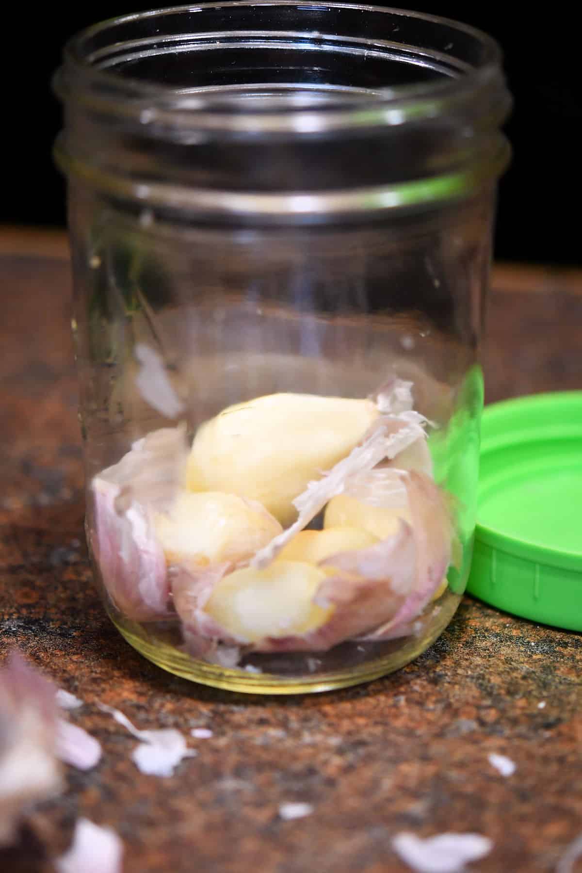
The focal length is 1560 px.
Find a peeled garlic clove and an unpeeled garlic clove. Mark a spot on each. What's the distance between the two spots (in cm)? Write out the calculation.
Peeled garlic clove: at (277, 446), depth ≈ 28.7 cm
Unpeeled garlic clove: at (135, 525), depth ≈ 27.9 cm
Difference across the image ≈ 2.9 cm
Depth difference = 28.7 - 27.9 = 0.8 cm
Distance = √(difference across the image² + depth difference²) = √(2.9² + 0.8²) = 3.0 cm
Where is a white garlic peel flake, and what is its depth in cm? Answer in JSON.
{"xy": [153, 746], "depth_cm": 27.0}
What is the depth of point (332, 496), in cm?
28.3
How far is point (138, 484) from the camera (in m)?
0.285
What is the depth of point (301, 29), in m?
0.311
